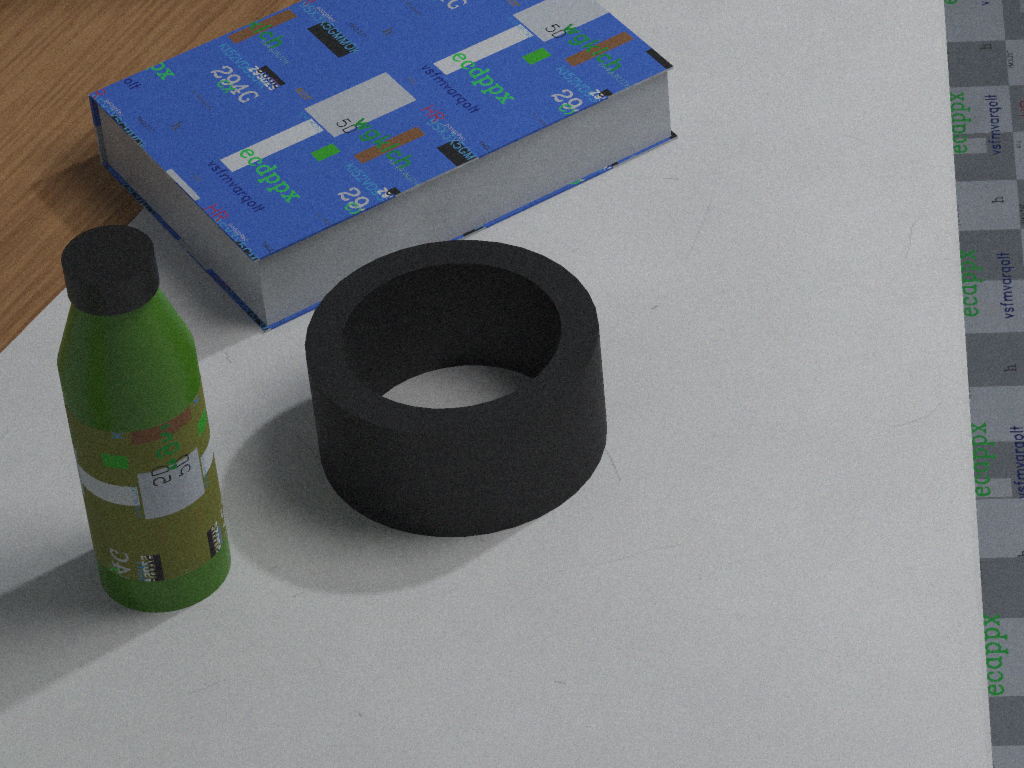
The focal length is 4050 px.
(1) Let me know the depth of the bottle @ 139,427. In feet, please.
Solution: 4.3 feet.
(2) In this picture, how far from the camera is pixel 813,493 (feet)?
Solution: 4.6 feet.
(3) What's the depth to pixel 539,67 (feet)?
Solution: 5.0 feet.
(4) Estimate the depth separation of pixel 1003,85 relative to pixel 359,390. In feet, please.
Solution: 5.0 feet.
